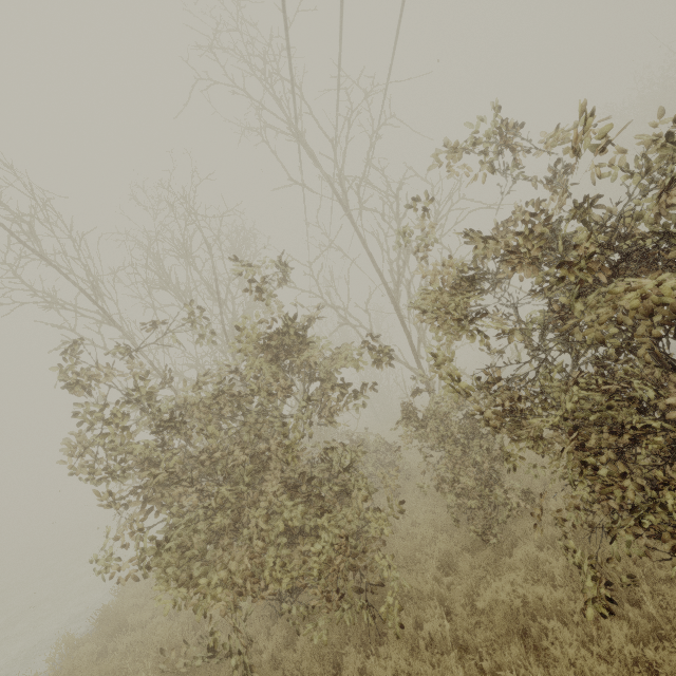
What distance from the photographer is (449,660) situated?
401cm

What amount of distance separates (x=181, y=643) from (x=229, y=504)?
3.38m

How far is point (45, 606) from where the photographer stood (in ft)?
44.3

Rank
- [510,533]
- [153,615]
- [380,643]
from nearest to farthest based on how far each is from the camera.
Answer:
[380,643] < [510,533] < [153,615]

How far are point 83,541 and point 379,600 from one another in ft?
90.0

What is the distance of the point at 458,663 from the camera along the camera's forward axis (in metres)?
4.12

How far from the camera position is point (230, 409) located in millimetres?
4910

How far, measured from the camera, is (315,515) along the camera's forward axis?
4.86 m

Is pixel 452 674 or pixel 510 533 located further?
pixel 510 533

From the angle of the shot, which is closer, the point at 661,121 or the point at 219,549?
the point at 661,121

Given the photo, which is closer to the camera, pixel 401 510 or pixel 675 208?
pixel 675 208

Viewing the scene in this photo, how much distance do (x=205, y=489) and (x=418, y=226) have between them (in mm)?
4882

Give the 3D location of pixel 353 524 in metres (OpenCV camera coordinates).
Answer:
(0.21, 2.54, 4.60)

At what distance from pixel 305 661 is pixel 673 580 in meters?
4.72

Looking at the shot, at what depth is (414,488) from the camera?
31.3 feet

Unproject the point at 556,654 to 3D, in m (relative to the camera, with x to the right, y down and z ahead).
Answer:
(2.25, 3.26, 3.49)

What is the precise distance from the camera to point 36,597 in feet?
49.8

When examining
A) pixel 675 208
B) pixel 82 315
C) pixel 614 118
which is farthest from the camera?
pixel 614 118

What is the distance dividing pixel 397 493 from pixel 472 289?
7.47 m

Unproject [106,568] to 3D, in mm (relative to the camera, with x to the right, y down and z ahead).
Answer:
(-3087, 3073, 4500)

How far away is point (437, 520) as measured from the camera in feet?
24.4
